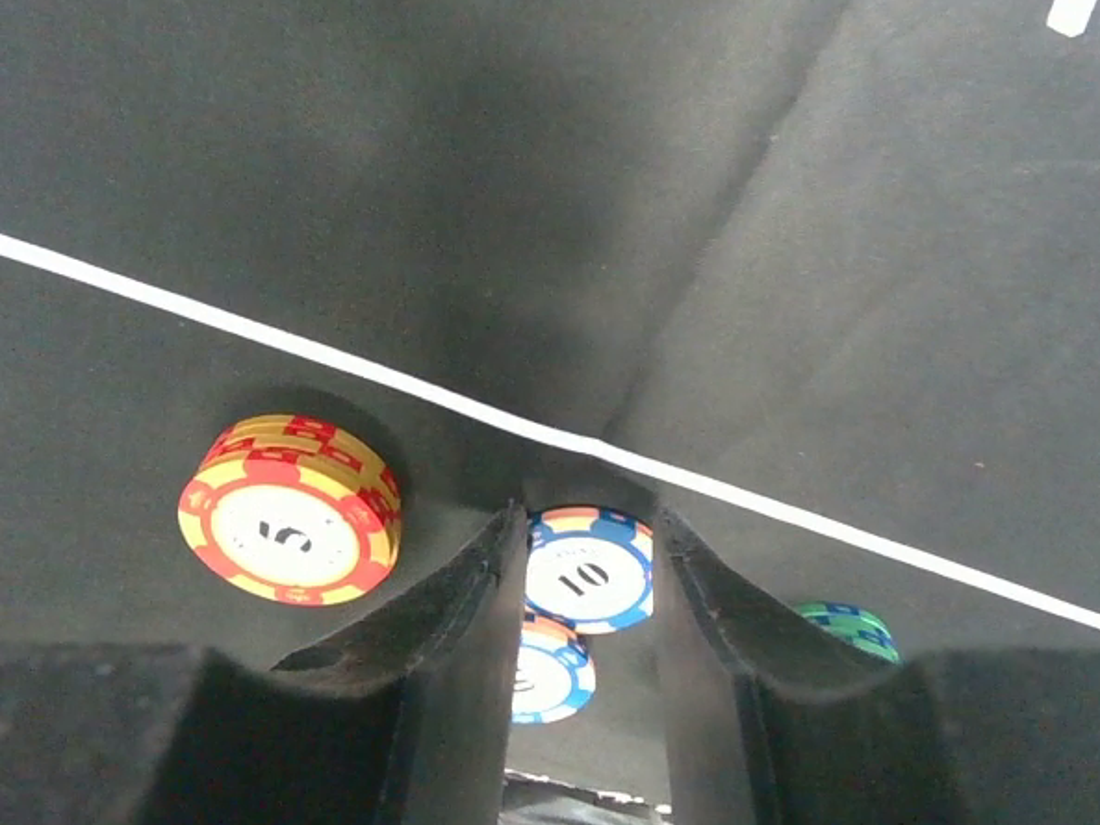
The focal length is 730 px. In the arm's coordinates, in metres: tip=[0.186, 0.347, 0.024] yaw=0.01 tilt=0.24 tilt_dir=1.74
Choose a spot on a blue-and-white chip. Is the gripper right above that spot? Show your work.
Blue-and-white chip: pixel (590, 553)
Where the gripper would land: (588, 513)
Offset right in the image ≈ 0.000 m
Offset up in the image ≈ -0.011 m
Image right, in the arm's axes = (cos(yaw), sin(yaw)) = (cos(0.01), sin(0.01)) = (1.000, 0.010)
Image up, in the arm's axes = (-sin(yaw), cos(yaw)) = (-0.010, 1.000)
Move = offset right * image right + offset up * image up = 0.000 * (1.000, 0.010) + (-0.011) * (-0.010, 1.000) = (0.000, -0.011) m
New position = tip + move = (0.186, 0.347) + (0.000, -0.011) = (0.186, 0.336) m
Length of the move = sqrt(0.000^2 + (-0.011)^2) = 0.011 m
Lined up (within 0.02 m)? 0.011 < 0.02, so yes
